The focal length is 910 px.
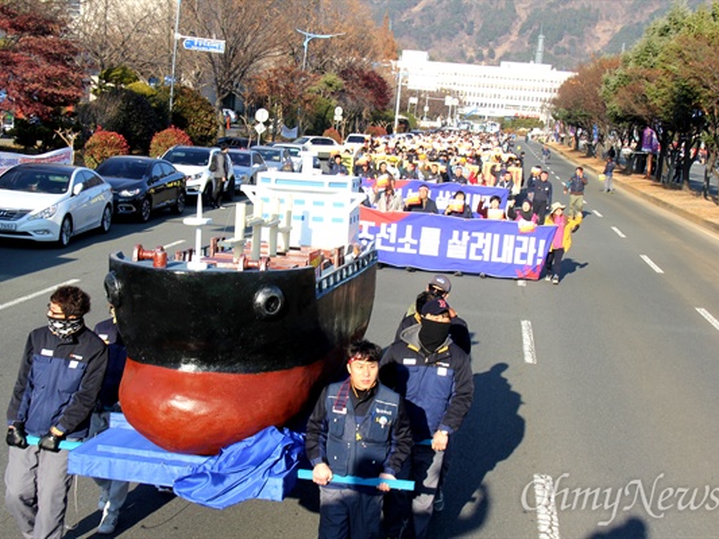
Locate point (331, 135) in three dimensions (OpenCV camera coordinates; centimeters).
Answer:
(-198, -938, 6348)

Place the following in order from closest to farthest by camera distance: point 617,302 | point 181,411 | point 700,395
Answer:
1. point 181,411
2. point 700,395
3. point 617,302

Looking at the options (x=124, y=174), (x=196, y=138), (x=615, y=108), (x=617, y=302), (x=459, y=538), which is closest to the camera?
(x=459, y=538)

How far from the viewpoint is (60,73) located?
23.9m

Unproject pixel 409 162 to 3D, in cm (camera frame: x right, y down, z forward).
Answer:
(170, -366, 3108)

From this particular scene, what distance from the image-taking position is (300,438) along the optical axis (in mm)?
5628

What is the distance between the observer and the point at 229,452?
5.27 meters

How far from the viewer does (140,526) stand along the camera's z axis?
613cm

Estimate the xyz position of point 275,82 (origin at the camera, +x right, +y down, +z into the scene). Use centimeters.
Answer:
(-488, -1090, 5296)

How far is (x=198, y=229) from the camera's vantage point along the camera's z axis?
6000 mm

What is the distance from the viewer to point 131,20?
46.9m

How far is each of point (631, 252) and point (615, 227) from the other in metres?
6.34

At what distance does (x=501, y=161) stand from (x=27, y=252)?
21.9 meters

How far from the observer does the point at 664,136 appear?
5134cm

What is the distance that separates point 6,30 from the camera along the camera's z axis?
24.2 m

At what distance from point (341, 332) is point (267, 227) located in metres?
1.01

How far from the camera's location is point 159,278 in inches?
209

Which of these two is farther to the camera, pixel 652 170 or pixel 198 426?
pixel 652 170

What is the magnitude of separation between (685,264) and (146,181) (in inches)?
521

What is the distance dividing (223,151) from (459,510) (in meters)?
21.4

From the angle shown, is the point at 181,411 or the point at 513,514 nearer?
the point at 181,411

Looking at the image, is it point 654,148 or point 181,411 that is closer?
point 181,411

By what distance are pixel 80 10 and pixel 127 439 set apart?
146 feet
